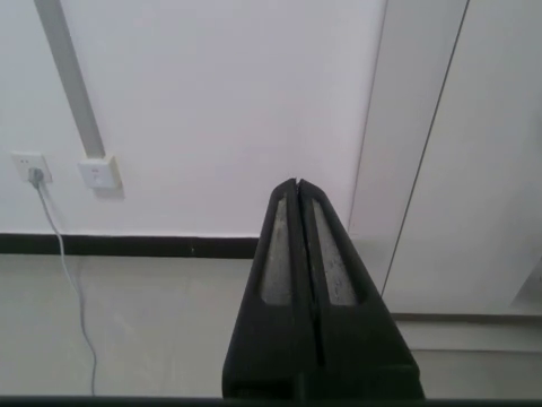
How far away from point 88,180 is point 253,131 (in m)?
0.355

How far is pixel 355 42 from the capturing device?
0.630m

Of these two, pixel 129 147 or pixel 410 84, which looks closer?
pixel 410 84

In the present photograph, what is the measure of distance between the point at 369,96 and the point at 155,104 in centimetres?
39.8

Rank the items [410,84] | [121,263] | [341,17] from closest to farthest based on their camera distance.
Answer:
[410,84] → [341,17] → [121,263]

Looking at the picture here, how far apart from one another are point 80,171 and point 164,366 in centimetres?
42.5

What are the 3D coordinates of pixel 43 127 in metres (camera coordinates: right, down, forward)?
(-0.443, -0.148, 0.706)

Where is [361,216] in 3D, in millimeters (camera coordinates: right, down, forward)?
(175, 25, 713)

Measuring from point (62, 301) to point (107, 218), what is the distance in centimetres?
20.6

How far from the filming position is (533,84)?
0.414 meters

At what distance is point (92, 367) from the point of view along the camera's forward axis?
704 mm

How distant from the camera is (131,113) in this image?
69.3cm

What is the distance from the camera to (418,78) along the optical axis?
0.472m

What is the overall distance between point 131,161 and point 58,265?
0.347m

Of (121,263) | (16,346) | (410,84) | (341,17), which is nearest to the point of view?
(410,84)

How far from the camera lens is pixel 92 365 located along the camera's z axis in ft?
2.322

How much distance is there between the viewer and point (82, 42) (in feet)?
2.041

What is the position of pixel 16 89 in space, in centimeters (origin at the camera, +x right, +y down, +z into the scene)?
(-46.8, -20.8, 66.4)

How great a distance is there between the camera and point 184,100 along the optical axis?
68.1cm

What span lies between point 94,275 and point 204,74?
53.6cm

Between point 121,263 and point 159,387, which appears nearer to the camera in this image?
point 159,387

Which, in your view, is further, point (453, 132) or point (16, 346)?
point (16, 346)

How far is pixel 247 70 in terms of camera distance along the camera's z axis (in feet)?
2.144
